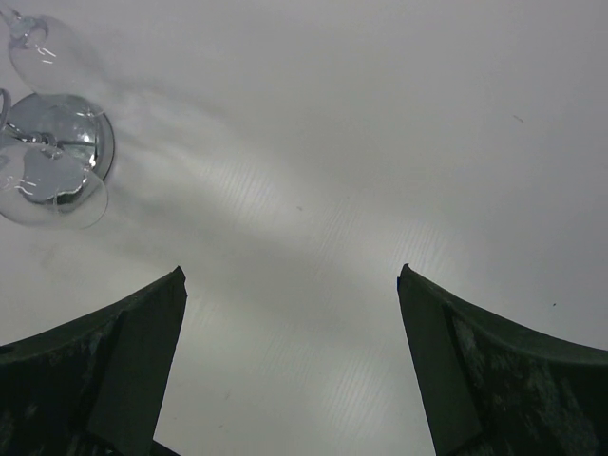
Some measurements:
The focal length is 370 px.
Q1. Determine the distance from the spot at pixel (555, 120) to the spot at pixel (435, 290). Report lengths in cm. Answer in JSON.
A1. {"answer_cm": 40.7}

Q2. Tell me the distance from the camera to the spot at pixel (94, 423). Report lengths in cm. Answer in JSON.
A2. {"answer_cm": 8.4}

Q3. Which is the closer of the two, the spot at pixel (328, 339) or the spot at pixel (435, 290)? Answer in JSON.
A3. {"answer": "spot at pixel (435, 290)"}

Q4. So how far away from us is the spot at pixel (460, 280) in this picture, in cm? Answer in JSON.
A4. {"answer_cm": 41.3}

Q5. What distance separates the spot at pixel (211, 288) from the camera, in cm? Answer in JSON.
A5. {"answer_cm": 44.3}

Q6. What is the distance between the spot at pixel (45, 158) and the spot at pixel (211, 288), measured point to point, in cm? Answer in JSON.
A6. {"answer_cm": 28.1}

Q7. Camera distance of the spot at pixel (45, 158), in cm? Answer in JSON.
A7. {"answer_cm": 47.9}

